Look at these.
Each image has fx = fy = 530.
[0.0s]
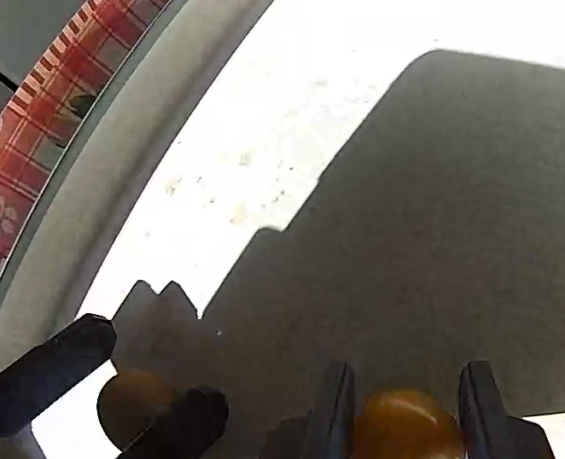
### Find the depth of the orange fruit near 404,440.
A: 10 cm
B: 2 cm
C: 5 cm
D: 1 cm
A

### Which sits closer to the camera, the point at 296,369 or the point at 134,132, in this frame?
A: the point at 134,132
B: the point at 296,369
B

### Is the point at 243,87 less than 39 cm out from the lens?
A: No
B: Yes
B

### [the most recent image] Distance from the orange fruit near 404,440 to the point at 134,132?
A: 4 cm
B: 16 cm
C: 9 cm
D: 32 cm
B

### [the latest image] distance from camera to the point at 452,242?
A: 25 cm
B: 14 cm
B

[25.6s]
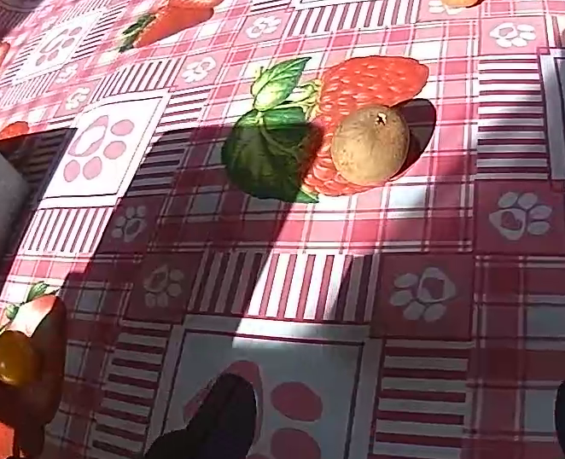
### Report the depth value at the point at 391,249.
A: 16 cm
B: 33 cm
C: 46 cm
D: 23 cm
A

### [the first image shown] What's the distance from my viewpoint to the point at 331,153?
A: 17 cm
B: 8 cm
A

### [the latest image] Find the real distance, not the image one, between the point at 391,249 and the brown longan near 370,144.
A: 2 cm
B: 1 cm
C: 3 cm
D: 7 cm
C

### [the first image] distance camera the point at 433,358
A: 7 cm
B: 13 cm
B

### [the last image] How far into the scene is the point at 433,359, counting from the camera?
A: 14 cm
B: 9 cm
A

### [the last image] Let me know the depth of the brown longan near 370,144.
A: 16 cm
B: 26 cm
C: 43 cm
A

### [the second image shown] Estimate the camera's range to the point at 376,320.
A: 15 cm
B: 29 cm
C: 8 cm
A

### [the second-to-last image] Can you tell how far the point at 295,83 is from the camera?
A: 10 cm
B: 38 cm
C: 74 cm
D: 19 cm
D

